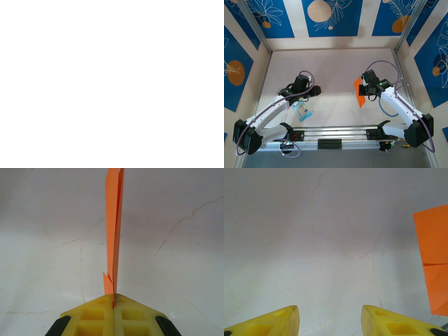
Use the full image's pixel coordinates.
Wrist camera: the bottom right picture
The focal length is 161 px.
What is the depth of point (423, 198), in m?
0.443
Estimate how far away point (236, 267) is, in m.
0.199
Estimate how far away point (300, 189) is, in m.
0.251
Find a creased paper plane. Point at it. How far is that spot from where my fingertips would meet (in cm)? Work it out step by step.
Where the fingertips would meet: at (330, 313), depth ≈ 9.4 cm
Creased paper plane: at (438, 265), depth ≈ 28.4 cm
Ahead = object depth − fingertip depth = 28.4 − 9.4 = 19.0 cm
Right of the fingertips ≈ 19.7 cm
Down from the fingertips ≈ -1.3 cm
Straight-line distance = √(ahead² + right² + down²) = √(19.0² + 19.7² + (-1.3)²) = 27.4 cm
